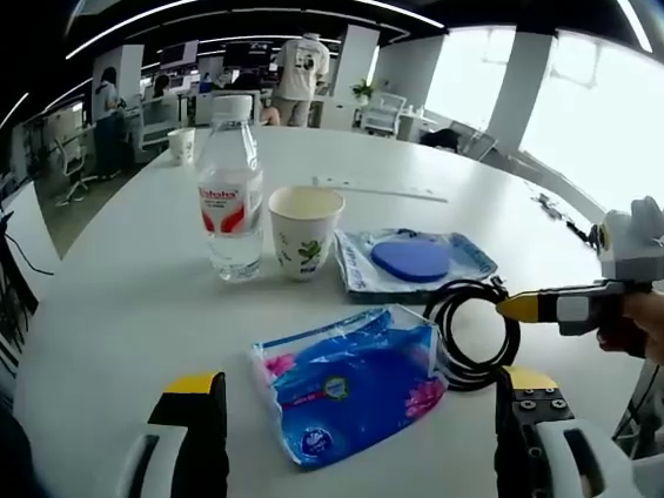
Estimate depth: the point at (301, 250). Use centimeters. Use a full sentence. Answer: The range from the camera to the point at (301, 250) is 22.8 centimeters.
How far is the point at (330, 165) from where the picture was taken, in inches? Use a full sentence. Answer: The camera sees the point at (330, 165) at a depth of 22.1 inches.
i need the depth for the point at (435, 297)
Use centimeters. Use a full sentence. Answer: The estimated depth of the point at (435, 297) from the camera is 23.6 centimeters.
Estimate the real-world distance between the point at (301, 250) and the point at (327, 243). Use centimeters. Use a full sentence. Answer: The distance from the point at (301, 250) to the point at (327, 243) is 2.8 centimeters.
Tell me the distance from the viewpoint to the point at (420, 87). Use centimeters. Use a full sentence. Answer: From the lens, the point at (420, 87) is about 362.9 centimeters away.
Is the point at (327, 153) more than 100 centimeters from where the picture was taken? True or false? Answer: False
